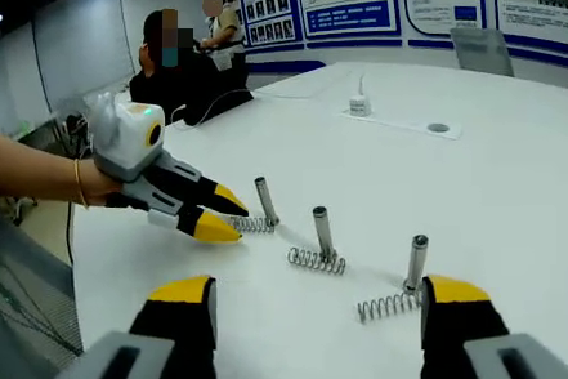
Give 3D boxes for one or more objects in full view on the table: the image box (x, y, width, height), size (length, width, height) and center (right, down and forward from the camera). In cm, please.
metal cylindrical pin: [403, 235, 26, 58], [1.3, 0.8, 5.7], [9.5, 6.3, 18.1] cm
metal cylindrical pin: [313, 206, 23, 56], [1.2, 1.2, 5.6], [3.5, 4.2, 23.5] cm

